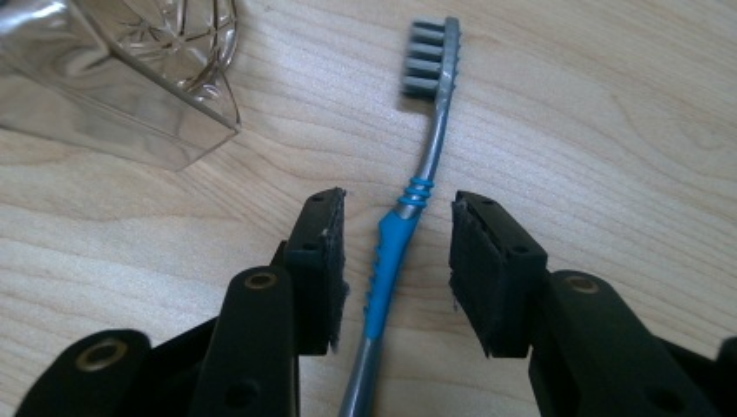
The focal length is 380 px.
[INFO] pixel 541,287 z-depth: 7.3cm
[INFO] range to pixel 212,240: 12.6cm
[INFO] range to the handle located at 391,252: 11.4cm
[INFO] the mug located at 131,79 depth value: 5.9cm
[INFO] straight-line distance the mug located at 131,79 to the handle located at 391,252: 7.8cm
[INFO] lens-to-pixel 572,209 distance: 12.7cm
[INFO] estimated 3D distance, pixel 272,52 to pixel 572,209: 11.7cm
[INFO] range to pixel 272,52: 13.2cm
